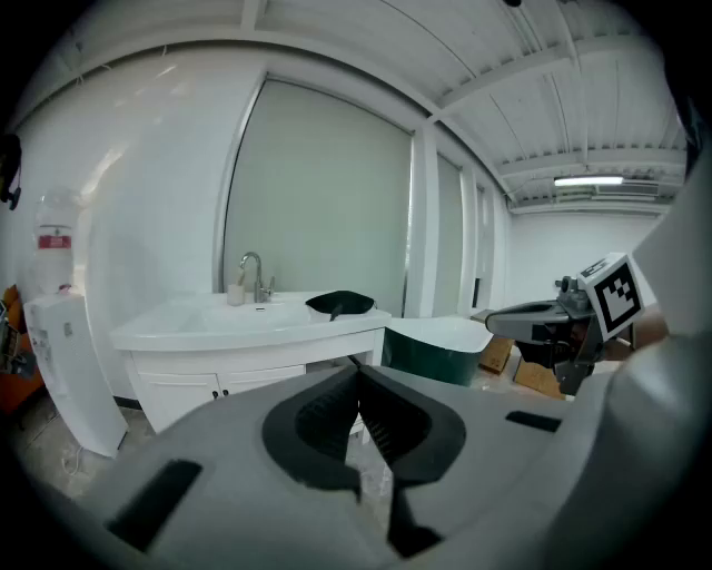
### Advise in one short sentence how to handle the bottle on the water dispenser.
Hold it firmly with both hands and keep it upright when lifting it off, since it may be heavy and could spill.

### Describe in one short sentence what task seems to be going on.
Grippers are being held near a bathroom-style sink and tub, perhaps to handle the black object on the counter, though nothing is being gripped yet.

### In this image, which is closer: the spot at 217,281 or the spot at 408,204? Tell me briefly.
It looks like the spot at 217,281 is nearer.

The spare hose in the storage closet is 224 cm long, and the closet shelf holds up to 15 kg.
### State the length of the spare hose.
The spare hose is 224 cm long.

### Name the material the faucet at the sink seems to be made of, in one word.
Metal

